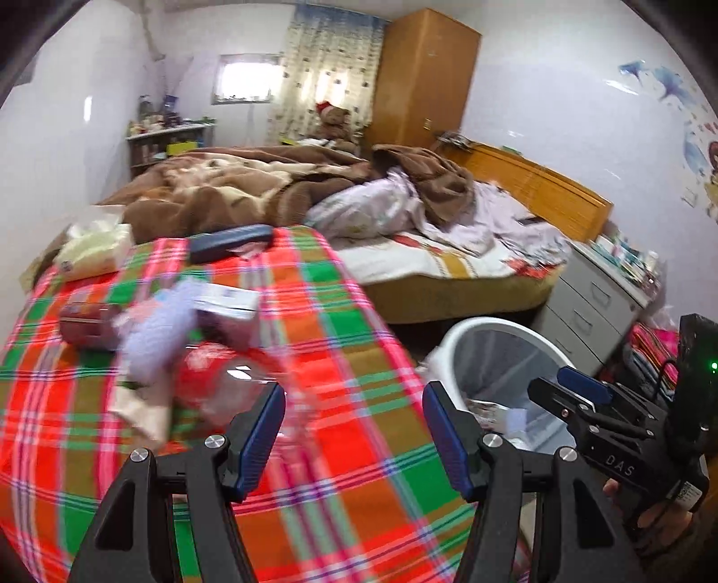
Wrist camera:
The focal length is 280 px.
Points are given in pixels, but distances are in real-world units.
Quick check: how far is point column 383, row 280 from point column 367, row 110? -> 233 cm
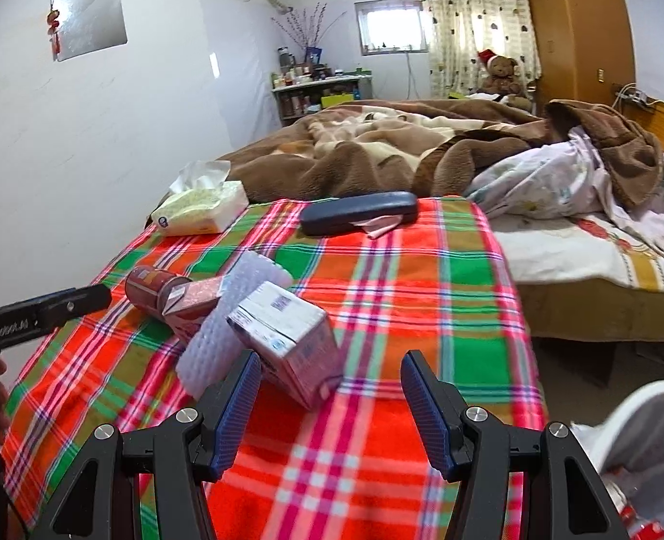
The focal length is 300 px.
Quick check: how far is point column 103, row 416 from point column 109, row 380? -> 4 cm
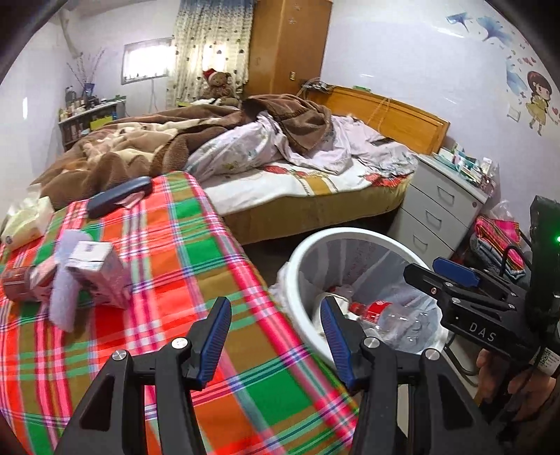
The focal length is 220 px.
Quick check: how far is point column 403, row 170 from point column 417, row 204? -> 21 cm
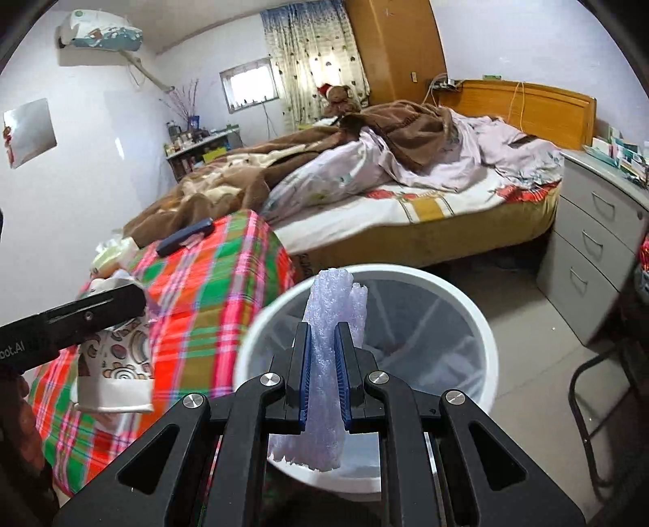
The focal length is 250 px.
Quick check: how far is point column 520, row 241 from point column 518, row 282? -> 26 cm
